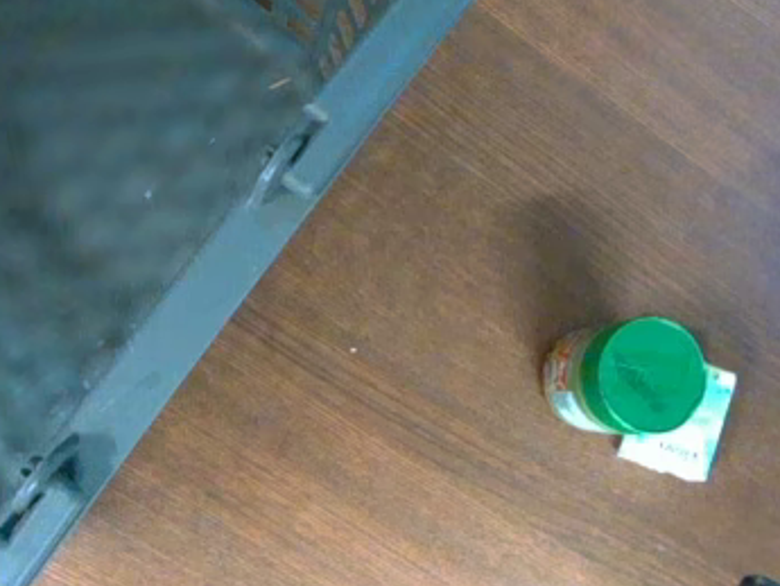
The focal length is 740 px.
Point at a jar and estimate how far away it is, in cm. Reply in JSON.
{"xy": [627, 374], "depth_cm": 40.6}
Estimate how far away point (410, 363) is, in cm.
47.3
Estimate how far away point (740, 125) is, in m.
0.52
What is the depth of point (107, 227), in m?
0.45
